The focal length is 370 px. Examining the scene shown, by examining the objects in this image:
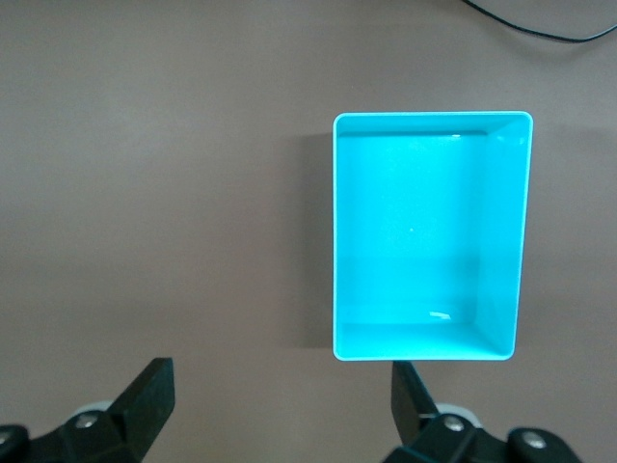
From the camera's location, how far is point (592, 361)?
0.60 m

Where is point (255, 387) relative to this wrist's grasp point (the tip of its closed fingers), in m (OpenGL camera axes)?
(-0.080, -0.197, -0.454)

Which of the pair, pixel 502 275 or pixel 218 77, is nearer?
pixel 502 275

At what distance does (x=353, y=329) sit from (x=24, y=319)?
21.20 inches

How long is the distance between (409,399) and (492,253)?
1.571 ft

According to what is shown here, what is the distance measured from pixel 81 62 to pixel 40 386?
1.744 feet

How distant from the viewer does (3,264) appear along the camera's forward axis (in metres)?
0.59

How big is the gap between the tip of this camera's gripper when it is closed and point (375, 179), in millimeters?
435

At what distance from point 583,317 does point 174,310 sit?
653 millimetres

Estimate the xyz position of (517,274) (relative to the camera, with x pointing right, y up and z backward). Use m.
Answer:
(0.267, -0.054, -0.480)

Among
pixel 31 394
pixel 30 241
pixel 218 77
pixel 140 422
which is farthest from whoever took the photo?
pixel 31 394

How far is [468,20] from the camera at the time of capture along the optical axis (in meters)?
0.53

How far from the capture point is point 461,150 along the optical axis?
55.2 centimetres

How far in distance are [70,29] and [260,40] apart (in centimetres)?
27.9

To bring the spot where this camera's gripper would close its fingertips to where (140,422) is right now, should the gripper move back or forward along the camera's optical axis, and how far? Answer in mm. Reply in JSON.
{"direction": "back", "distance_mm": 43}

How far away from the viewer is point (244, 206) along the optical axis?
57.3 cm

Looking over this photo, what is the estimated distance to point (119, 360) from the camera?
61.6 cm

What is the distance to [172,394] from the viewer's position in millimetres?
153

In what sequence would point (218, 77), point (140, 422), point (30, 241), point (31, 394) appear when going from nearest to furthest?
point (140, 422) < point (218, 77) < point (30, 241) < point (31, 394)

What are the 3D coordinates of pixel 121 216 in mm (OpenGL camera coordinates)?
(-295, 26, -580)

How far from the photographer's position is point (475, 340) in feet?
1.77

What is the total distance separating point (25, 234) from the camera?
58.7cm

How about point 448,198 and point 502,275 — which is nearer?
point 502,275

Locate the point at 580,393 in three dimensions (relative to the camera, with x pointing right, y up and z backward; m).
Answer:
(0.442, -0.262, -0.605)

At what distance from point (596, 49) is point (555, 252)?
296mm

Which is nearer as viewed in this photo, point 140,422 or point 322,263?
point 140,422

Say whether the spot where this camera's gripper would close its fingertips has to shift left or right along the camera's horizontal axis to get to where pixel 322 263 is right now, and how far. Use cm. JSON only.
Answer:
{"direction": "right", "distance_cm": 2.9}
